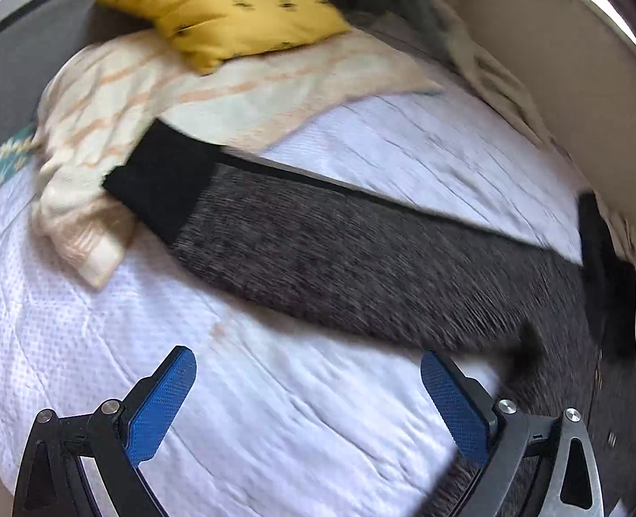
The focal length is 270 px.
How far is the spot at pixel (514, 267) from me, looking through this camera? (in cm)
22.9 centimeters.
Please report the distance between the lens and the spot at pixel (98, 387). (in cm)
11.4 centimeters.
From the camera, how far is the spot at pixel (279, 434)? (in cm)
12.9 centimeters.
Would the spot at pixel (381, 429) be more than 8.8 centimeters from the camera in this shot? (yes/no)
Yes.
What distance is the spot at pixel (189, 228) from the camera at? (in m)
0.165 meters.
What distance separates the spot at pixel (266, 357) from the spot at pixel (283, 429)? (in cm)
4.4 centimeters.
